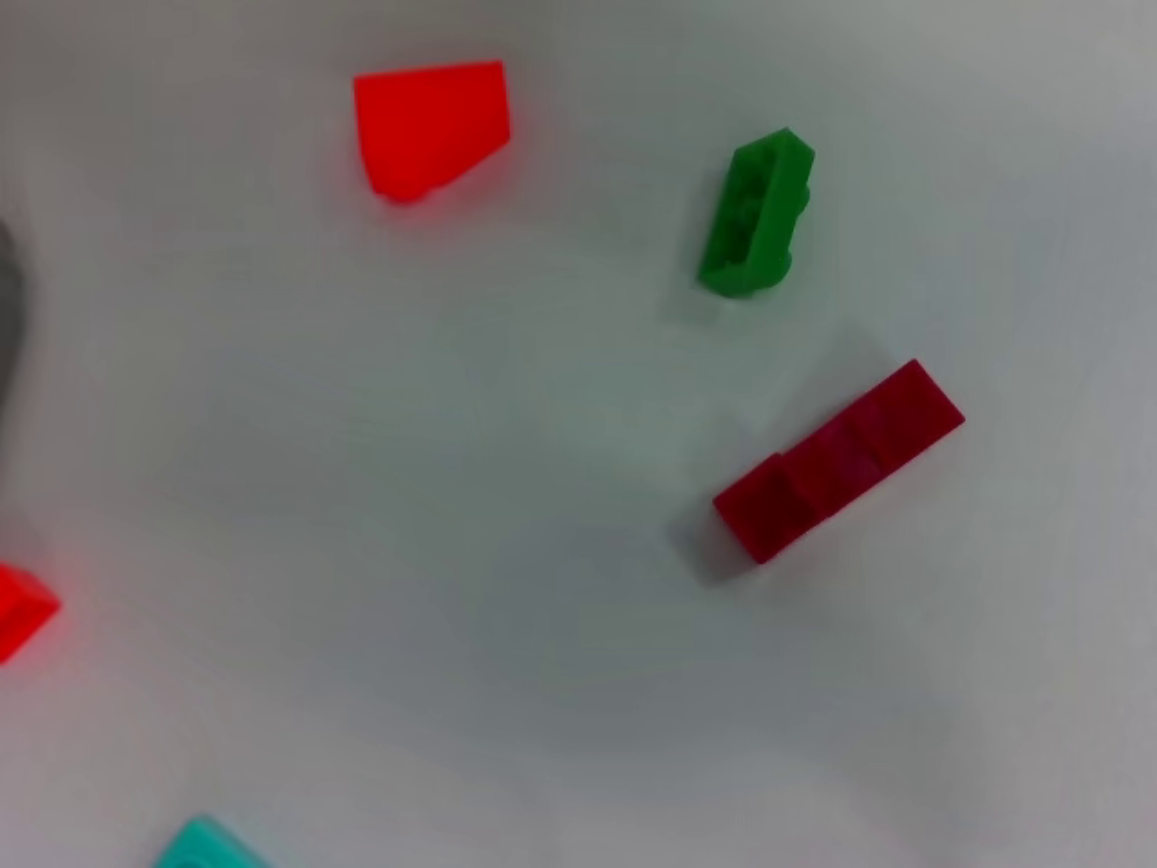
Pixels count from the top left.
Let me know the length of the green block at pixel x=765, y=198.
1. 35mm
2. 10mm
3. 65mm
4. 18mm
1. 35mm
